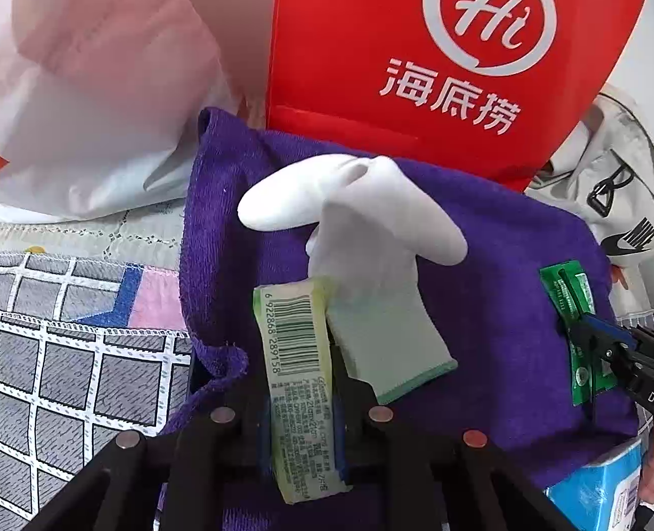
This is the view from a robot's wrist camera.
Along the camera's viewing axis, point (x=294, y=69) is 15.4 centimetres out.
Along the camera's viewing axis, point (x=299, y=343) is 10.1 centimetres out.
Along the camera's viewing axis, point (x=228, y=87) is 16.5 centimetres out.
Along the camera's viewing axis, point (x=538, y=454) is 14.9 centimetres out.
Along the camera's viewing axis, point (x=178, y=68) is 11.9 centimetres out.
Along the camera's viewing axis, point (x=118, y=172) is 13.3 centimetres out.
